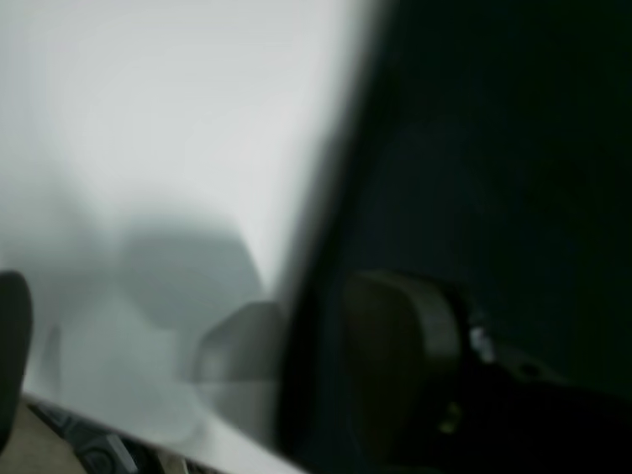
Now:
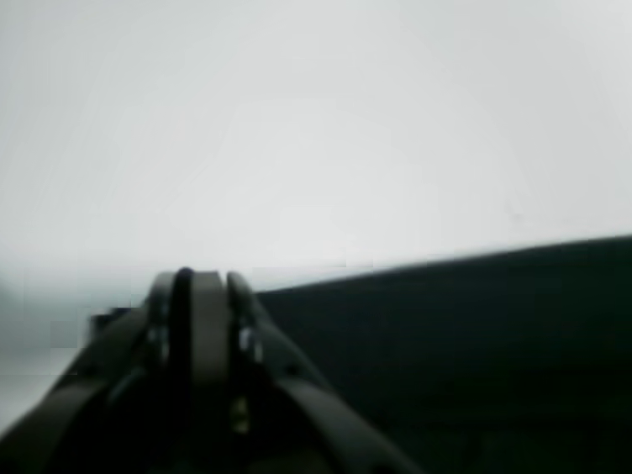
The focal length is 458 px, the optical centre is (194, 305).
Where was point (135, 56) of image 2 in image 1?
out of view
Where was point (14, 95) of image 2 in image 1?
out of view
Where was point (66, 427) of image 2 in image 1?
on the gripper
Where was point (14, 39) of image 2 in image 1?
out of view
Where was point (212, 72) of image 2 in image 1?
out of view
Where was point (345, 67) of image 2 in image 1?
out of view
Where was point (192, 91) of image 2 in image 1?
out of view
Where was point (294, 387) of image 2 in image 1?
on the gripper
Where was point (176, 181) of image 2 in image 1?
out of view
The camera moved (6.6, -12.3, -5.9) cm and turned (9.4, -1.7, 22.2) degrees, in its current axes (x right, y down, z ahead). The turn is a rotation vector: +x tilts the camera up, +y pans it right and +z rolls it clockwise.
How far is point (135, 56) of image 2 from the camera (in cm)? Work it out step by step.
Same point in image 1: out of view, so can't triangulate
Depth: about 24.9 cm
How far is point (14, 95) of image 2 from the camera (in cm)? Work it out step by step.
Same point in image 1: out of view, so can't triangulate
Depth: about 25.1 cm
